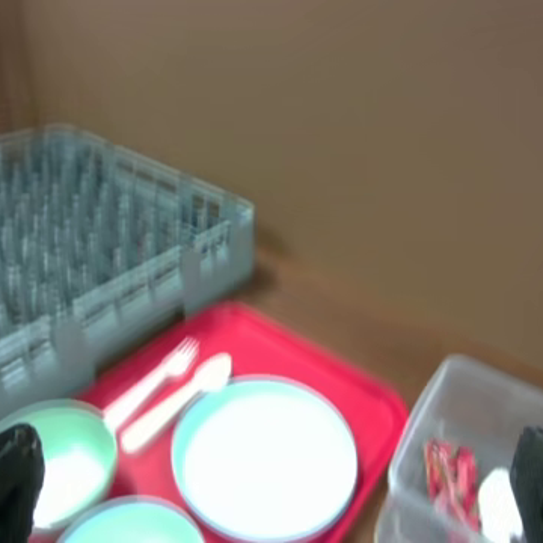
(1) 20 centimeters forward along the gripper axis — would that still leave it short of the bowl @ (79, 444)? Yes or no?
Solution: Yes
(2) Which way must you shift to be aligned with the bowl @ (79, 444): left or right?
Solution: I'd say left.
